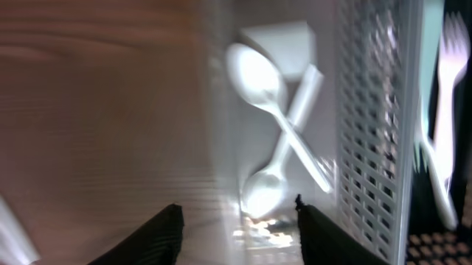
the spoon at pixel (254, 74) lateral side relative to the gripper = right
Cam view up-or-down from the gripper axis for the spoon at pixel (254, 74) = up
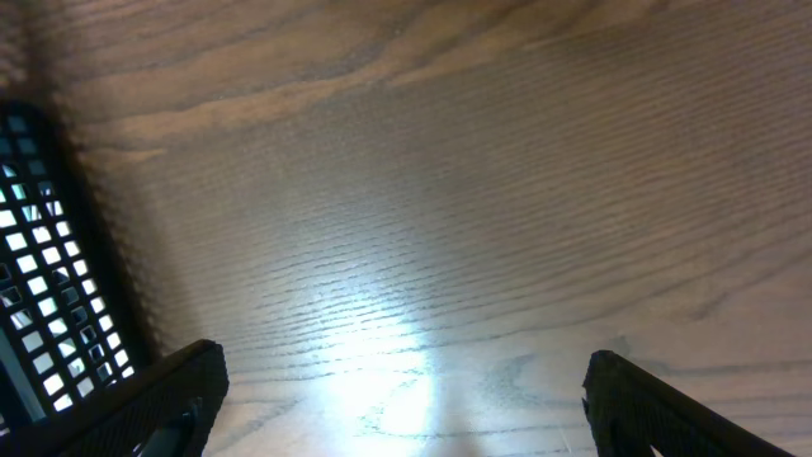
the black basket at pixel (74, 347) lateral side relative to the gripper = left
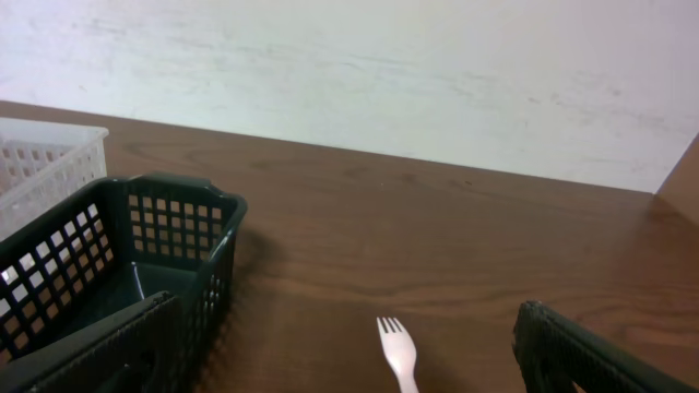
the black basket at pixel (122, 257) lateral side relative to the gripper = left
